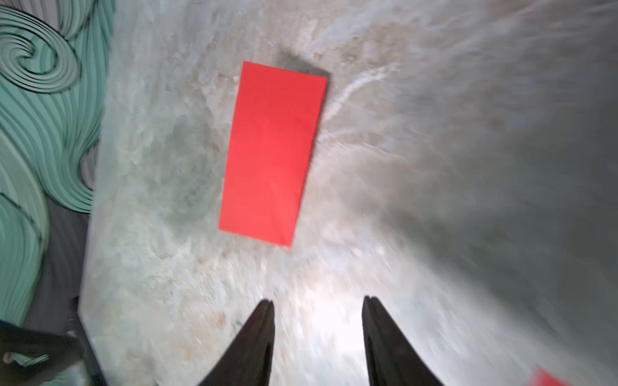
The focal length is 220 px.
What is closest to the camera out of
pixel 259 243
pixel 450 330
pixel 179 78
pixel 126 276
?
pixel 450 330

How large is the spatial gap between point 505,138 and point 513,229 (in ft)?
0.127

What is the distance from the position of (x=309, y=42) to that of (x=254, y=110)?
0.206 feet

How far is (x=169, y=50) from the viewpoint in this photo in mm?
287

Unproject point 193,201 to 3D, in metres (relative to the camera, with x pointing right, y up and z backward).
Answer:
(-0.138, -0.011, -0.247)

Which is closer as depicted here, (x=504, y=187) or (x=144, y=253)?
(x=504, y=187)

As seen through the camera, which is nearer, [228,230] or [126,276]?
[228,230]

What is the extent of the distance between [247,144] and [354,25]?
10.3 cm

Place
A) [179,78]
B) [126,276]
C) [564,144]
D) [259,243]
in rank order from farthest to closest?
[126,276]
[179,78]
[259,243]
[564,144]

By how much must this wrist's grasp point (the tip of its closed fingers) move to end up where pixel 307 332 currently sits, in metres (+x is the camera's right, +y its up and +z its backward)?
(-0.006, -0.045, -0.062)

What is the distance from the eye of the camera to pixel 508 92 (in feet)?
0.324

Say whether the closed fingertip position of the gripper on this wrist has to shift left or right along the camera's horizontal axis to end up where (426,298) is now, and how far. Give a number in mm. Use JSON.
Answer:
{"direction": "right", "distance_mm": 59}

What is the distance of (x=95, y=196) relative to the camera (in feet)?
1.555

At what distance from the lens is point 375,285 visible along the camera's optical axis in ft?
0.430

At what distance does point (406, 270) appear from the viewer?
12.1 cm

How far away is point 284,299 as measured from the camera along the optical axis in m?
0.169

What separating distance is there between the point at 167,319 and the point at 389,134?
1.092 ft

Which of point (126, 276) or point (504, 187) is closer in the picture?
point (504, 187)

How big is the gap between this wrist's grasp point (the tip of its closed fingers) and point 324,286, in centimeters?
5.7

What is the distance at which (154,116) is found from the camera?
0.308m

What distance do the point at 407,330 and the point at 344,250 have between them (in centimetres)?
5.3

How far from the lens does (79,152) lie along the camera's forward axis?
458 mm

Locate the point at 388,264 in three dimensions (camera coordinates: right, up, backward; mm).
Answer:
(43, -40, -127)

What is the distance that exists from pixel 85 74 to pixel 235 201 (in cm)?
53.0

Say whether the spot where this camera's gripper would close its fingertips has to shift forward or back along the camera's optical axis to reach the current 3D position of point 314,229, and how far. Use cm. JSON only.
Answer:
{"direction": "forward", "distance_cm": 6.0}

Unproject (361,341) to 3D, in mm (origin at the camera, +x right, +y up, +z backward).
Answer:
(29, -88, -135)

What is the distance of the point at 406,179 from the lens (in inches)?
4.80
